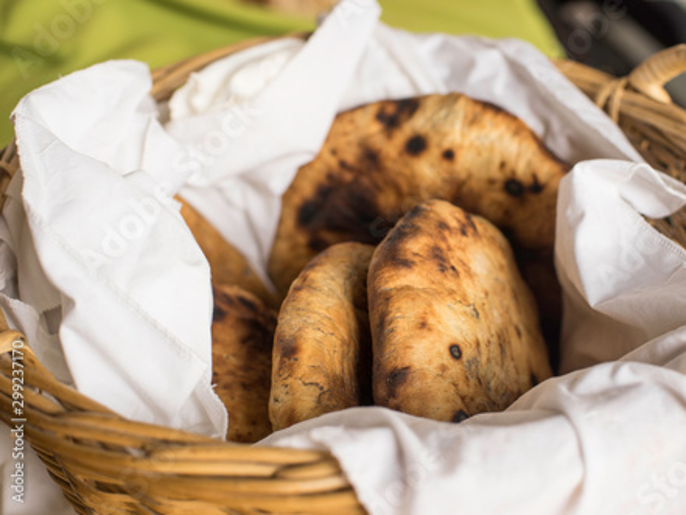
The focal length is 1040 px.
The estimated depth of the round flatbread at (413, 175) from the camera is 616 mm.
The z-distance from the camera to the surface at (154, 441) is 423 mm.
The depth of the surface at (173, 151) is 578 mm.
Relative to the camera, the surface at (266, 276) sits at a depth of 653 mm.
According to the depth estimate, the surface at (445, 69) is 678 mm from the camera.
